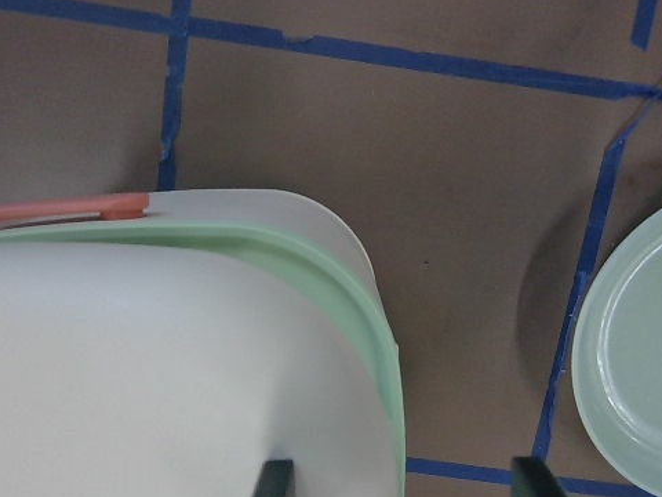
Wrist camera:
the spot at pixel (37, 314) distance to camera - 6.6 in
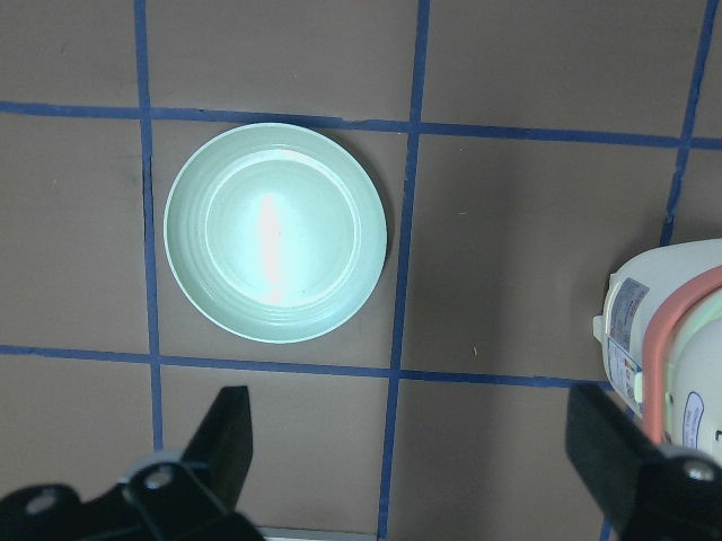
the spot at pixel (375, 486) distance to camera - 21.2 in
